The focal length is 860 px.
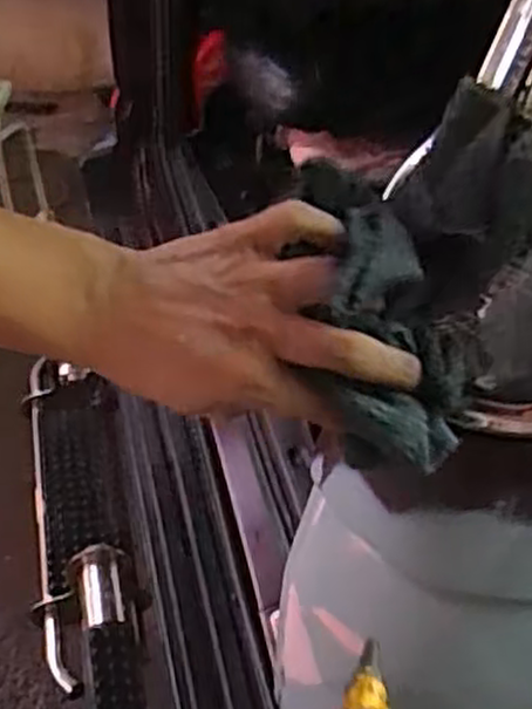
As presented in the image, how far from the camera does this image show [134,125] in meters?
1.763

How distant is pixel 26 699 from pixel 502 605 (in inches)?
52.34

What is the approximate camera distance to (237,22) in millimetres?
1619

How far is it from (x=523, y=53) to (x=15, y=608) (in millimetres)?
1576

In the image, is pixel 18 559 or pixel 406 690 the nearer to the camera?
pixel 406 690

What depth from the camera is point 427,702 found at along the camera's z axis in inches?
20.22

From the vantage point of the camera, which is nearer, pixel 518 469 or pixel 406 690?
pixel 518 469

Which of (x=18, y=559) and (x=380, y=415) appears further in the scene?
(x=18, y=559)

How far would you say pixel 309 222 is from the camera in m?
0.412

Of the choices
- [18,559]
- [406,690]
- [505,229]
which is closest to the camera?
[505,229]

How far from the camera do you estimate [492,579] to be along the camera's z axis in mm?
463

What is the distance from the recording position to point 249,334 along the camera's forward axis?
0.413 metres

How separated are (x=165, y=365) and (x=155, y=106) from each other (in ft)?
4.635

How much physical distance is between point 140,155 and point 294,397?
1.407 metres

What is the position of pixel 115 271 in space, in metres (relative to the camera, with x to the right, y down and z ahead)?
(-0.074, -0.038, 0.435)

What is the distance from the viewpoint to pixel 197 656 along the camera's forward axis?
1.031 m

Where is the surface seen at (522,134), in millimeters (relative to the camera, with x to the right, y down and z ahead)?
(107, -89, 386)

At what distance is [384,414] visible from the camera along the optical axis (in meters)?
0.405

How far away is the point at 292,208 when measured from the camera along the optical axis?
41.5cm

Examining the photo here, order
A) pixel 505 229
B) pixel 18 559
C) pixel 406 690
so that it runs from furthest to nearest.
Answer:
pixel 18 559
pixel 406 690
pixel 505 229

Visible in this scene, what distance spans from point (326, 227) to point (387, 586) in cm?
21.9

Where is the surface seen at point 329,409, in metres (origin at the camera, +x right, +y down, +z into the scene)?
(0.030, 0.028, 0.417)

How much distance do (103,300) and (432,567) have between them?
0.760 feet
